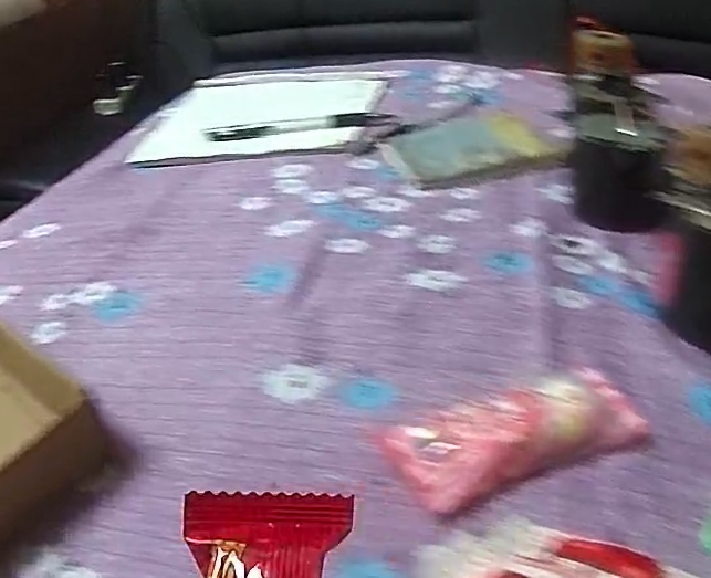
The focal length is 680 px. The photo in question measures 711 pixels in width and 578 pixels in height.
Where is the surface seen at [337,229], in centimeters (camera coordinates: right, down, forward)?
(-1.0, -3.6, 40.4)

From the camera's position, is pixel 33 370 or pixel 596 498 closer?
pixel 596 498

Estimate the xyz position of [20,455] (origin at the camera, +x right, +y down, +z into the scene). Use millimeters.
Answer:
(-125, 58, 226)

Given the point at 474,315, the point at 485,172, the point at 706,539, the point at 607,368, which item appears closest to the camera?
the point at 706,539

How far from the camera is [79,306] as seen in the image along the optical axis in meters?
0.370

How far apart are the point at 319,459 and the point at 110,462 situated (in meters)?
0.090

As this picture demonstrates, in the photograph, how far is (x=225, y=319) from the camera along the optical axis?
33.7cm

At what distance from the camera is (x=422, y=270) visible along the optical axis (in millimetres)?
355

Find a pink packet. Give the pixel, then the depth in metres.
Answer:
[515, 430], 0.234 metres

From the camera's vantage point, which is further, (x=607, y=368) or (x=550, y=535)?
(x=607, y=368)

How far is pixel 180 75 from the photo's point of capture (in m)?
1.582

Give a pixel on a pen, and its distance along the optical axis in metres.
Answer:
[260, 128], 0.557 metres

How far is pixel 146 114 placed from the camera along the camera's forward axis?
151.4 cm

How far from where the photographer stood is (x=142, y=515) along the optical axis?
0.786 feet

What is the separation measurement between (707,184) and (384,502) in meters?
0.198

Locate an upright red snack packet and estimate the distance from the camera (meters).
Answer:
(264, 564), 0.119 meters

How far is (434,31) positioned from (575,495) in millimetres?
1311

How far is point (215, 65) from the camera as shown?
1556 millimetres

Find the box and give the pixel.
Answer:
(27, 371)

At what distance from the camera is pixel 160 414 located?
0.286 metres

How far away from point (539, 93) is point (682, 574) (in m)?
0.445
